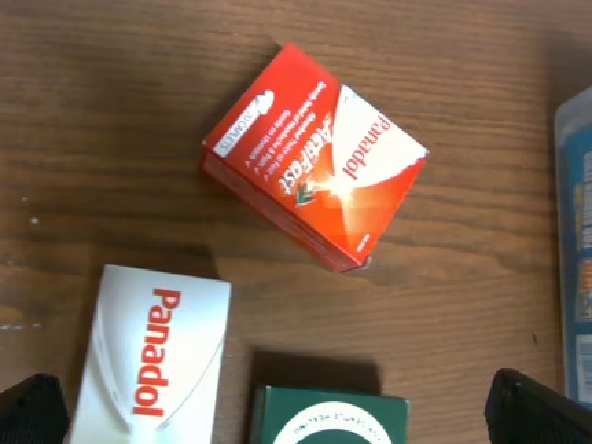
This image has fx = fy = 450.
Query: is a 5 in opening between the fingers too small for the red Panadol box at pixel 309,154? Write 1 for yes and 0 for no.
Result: 0
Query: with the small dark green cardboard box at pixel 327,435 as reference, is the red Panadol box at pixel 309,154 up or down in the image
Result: Up
